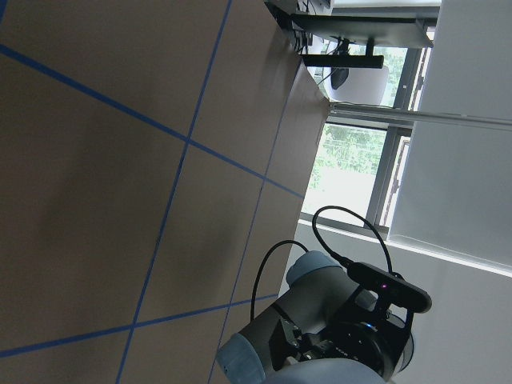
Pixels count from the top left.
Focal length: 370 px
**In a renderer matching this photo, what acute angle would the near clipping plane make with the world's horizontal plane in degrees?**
60

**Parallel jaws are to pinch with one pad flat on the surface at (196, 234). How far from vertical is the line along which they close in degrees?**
0

